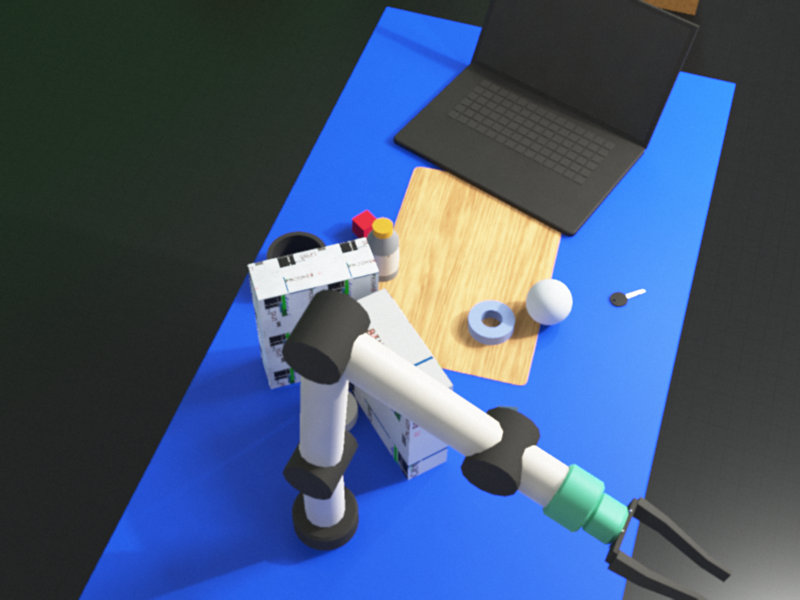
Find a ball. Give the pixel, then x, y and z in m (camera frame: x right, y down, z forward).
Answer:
(548,302), at (0.212, 0.004, 1.644)

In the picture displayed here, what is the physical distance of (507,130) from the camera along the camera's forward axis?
1.919 meters

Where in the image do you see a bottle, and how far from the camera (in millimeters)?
(384, 249), 1679 millimeters

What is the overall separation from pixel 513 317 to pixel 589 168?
33.8 cm

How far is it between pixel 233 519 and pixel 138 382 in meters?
1.282

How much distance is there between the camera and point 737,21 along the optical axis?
3.531 meters

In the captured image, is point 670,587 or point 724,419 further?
point 724,419

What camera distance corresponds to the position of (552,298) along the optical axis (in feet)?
5.393

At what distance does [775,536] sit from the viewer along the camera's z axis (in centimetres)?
249.8

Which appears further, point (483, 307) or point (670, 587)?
point (483, 307)

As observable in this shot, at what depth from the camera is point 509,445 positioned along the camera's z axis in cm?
120.5

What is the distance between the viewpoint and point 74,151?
3.165 metres

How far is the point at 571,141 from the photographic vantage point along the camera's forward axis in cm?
190.7

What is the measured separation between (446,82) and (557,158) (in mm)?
262

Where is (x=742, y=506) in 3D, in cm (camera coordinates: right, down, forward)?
(75.7, 45.6, 254.0)

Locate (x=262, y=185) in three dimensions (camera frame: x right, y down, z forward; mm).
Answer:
(-370, -308, 3098)

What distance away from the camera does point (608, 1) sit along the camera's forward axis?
1855 mm

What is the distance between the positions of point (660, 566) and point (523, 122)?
1.069 meters

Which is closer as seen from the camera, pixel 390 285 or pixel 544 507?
pixel 544 507
